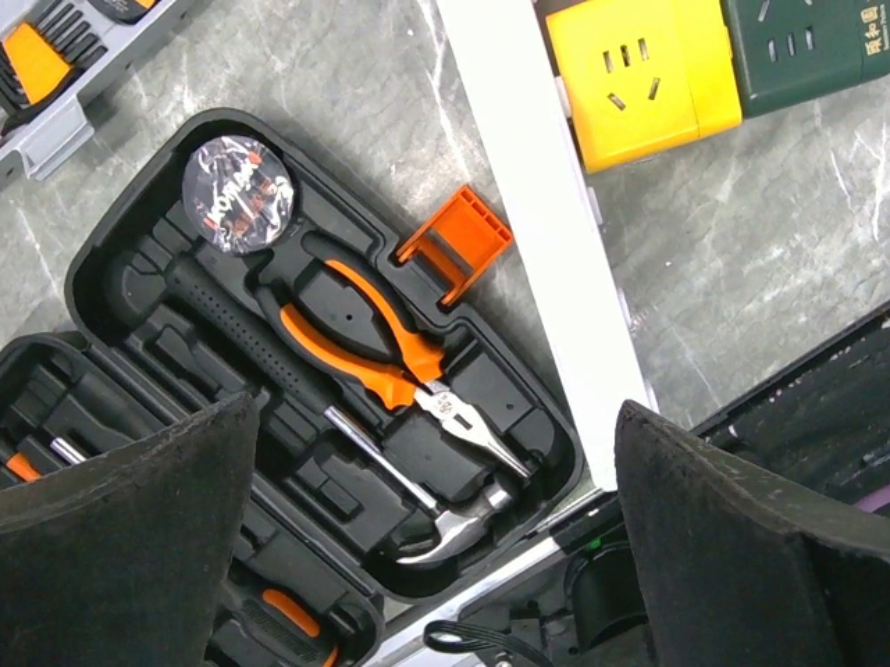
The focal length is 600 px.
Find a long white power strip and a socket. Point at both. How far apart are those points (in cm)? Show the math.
Long white power strip: pixel (492, 27), depth ≈ 20.3 cm
Socket: pixel (815, 47), depth ≈ 21.5 cm
Difference in the image plane ≈ 11.7 cm
Depth difference = 21.5 − 20.3 = 1.2 cm
Straight-line distance = √(difference in the image plane² + depth difference²) = √(11.7² + 1.2²) = 11.8 cm
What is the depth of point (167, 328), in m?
0.306
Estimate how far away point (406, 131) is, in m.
0.290
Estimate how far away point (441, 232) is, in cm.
29.3
